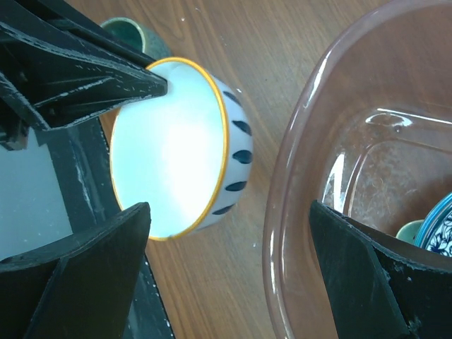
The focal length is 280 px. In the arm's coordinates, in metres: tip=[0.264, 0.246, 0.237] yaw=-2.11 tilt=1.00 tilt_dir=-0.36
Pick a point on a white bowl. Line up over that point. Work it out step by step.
White bowl: pixel (181, 146)
Going straight down, the gripper lands at: (229, 207)
Offset right in the image ≈ -0.050 m
Offset up in the image ≈ 0.043 m
Image right, in the arm's axes = (cos(yaw), sin(yaw)) = (cos(-2.11), sin(-2.11)) = (-0.513, -0.858)
Image up, in the arm's axes = (-sin(yaw), cos(yaw)) = (0.858, -0.513)
Move = offset right × image right + offset up × image up = -0.050 × (-0.513, -0.858) + 0.043 × (0.858, -0.513) = (0.063, 0.021) m
Goal = tip + move = (0.264, 0.246) + (0.063, 0.021) = (0.327, 0.267) m
Distance to move = √(0.063² + 0.021²) = 0.066 m
Lined up to begin with (within 0.02 m)? 0.066 ≥ 0.02, so no
